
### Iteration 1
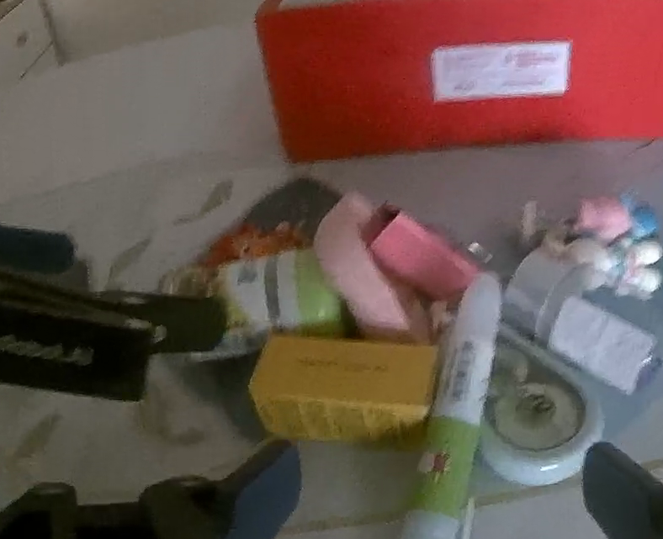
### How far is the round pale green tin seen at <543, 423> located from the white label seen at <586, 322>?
roughly 4.3 cm

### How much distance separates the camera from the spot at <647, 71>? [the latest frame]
roughly 33.3 cm


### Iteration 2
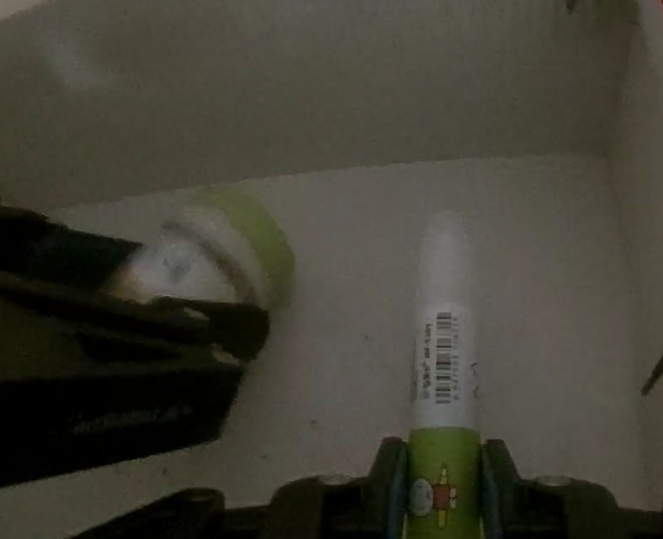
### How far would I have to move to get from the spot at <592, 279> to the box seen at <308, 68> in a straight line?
roughly 12.1 cm


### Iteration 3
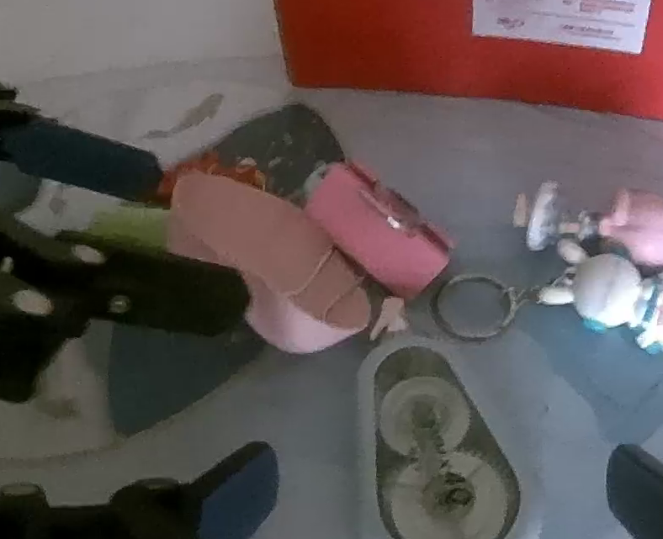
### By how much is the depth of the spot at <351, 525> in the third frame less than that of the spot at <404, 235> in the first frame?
10.2 cm


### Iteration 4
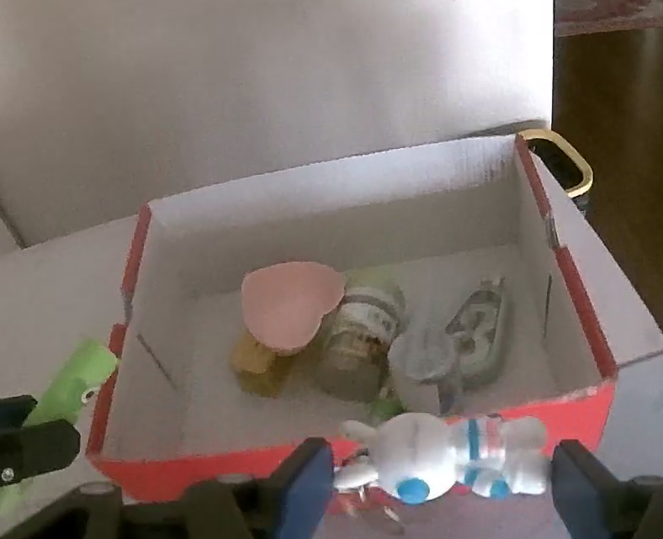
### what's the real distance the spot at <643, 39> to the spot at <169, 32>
roughly 185.1 cm


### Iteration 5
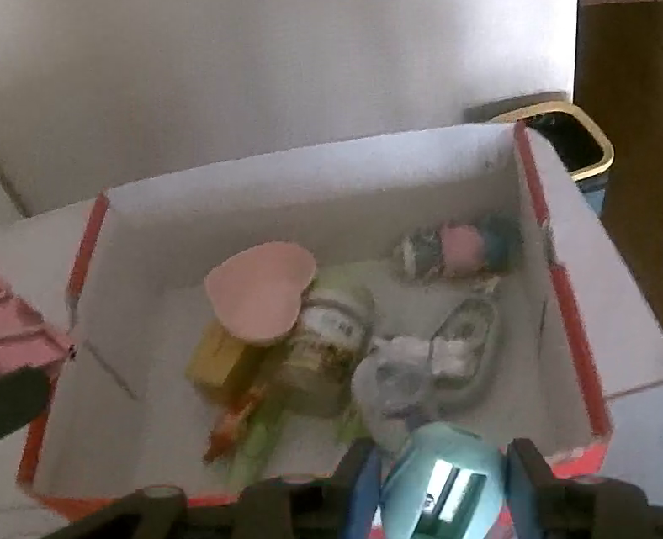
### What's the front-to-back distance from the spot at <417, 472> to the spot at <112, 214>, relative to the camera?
roughly 28.8 cm

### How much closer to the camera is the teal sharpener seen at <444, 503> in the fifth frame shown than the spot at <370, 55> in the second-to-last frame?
109.0 cm

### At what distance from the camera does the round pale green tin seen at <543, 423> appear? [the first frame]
roughly 22.1 cm

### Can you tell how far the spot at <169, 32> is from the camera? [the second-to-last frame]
roughly 112.3 cm

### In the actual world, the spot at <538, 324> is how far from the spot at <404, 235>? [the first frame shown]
roughly 7.2 cm

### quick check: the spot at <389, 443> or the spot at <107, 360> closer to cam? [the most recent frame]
the spot at <389, 443>

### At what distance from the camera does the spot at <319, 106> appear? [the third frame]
roughly 32.1 cm

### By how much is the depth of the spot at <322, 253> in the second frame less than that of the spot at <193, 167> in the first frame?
20.9 cm

